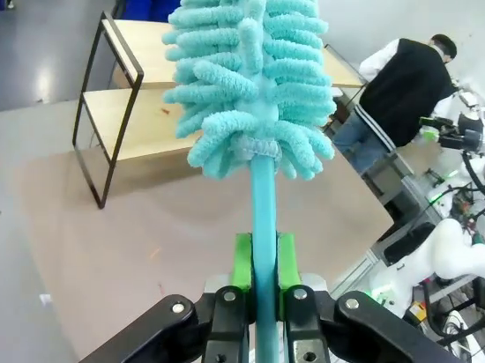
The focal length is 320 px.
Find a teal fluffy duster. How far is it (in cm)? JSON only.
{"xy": [253, 88], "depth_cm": 11.7}
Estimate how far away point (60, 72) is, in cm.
181.4
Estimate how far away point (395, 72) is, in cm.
159.8
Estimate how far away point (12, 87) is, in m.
1.533
